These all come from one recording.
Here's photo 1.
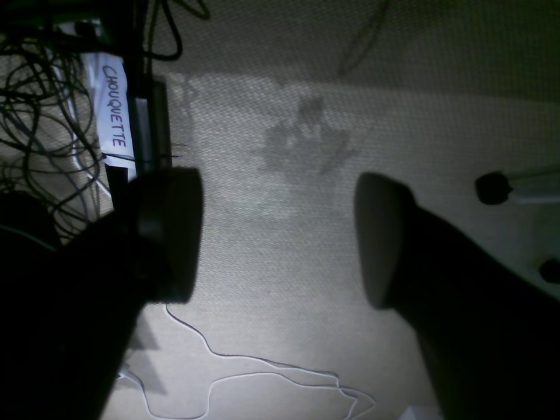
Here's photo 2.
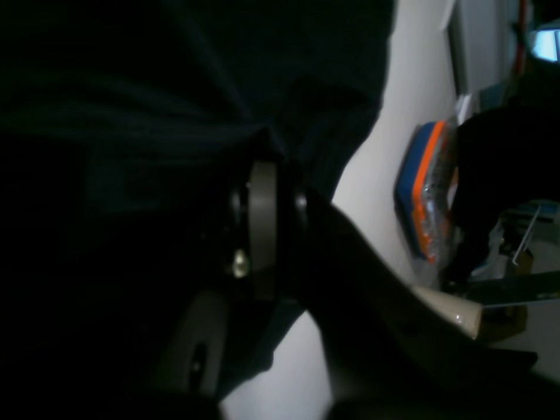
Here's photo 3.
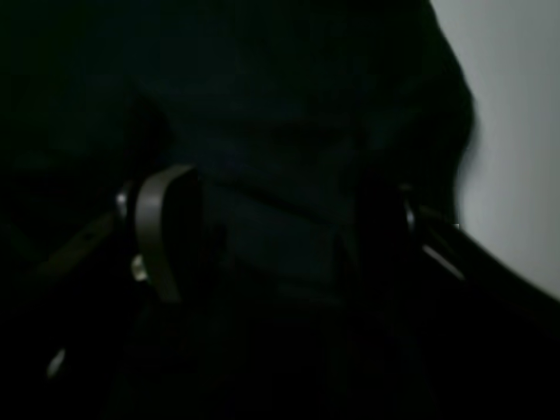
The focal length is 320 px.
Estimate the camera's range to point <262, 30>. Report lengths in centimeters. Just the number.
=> 20.2
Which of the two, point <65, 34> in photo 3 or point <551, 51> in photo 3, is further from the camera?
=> point <551, 51> in photo 3
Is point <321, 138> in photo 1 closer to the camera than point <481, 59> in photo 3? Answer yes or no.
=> no
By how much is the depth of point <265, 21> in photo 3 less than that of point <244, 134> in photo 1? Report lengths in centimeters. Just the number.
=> 33.9
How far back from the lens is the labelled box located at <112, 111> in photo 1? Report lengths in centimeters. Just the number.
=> 43.9
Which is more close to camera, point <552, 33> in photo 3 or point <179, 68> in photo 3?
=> point <179, 68> in photo 3
